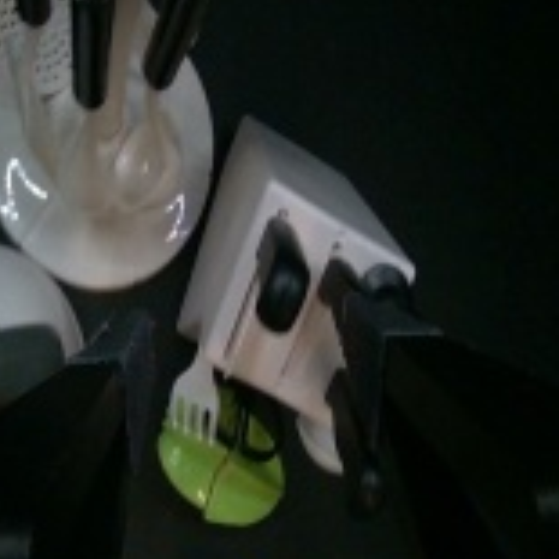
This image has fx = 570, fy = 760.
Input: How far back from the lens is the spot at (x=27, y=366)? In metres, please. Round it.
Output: 0.21 m
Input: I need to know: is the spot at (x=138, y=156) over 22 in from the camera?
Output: no
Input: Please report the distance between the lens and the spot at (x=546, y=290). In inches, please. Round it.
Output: 17 in
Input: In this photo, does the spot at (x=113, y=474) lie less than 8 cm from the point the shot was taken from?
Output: no
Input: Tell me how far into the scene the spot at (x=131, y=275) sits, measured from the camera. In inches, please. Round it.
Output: 12 in
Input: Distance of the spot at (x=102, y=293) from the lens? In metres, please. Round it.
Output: 0.31 m
